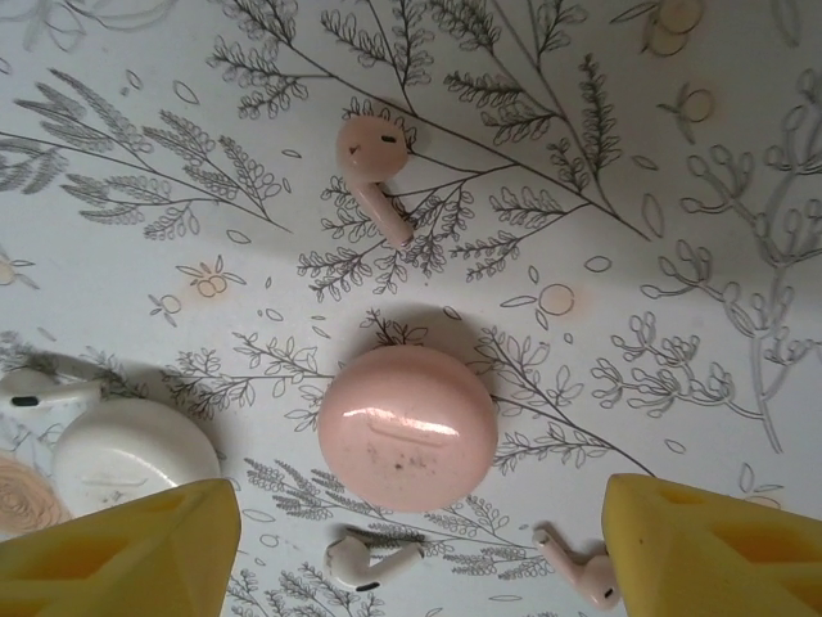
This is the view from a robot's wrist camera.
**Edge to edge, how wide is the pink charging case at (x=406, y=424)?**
4.7 cm

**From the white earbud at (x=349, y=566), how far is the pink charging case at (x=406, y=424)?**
6.7 cm

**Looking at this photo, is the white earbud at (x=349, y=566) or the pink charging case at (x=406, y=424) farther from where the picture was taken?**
The white earbud

